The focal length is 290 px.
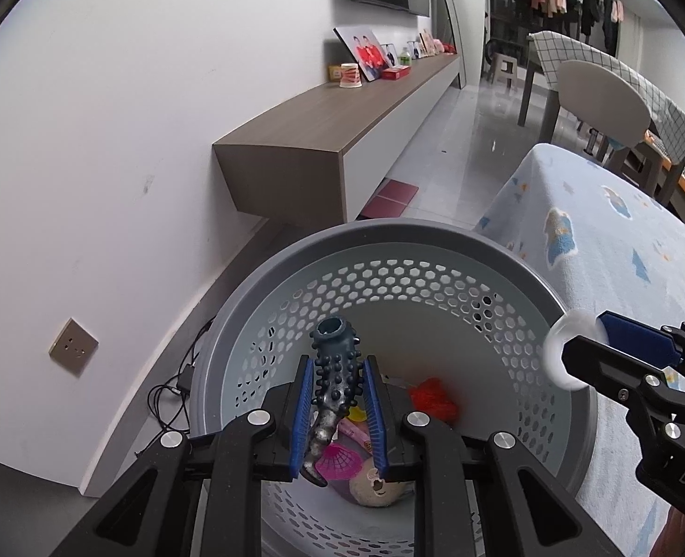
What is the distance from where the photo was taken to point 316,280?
236 millimetres

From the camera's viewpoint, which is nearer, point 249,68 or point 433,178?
point 249,68

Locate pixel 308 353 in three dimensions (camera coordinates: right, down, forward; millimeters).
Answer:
(-33, 73, 274)

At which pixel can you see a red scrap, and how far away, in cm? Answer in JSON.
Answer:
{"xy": [433, 399], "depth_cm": 30.9}

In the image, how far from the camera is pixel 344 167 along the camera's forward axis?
503 millimetres

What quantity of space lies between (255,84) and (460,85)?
2.679 metres

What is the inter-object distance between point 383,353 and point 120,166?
1.772ft

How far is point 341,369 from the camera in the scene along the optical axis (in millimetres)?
117

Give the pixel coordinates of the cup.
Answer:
(554, 353)

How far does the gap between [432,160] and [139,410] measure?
143.3 centimetres

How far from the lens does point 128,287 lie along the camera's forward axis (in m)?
0.461

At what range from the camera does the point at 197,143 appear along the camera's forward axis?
519 millimetres

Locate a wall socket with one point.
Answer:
(73,346)

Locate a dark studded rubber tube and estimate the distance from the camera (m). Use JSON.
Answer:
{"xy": [334, 380], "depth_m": 0.115}

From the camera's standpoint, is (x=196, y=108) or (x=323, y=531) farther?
(x=196, y=108)

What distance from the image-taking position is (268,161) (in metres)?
0.541

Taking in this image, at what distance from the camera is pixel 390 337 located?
0.314 metres

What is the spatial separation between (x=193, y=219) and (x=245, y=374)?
0.517 meters

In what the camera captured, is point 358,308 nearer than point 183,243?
Yes

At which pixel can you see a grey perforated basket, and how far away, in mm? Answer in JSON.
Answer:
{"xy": [262, 287], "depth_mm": 199}

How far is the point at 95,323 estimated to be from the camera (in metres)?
0.395

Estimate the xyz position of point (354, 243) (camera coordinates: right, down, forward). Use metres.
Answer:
(0.010, -0.028, 0.230)
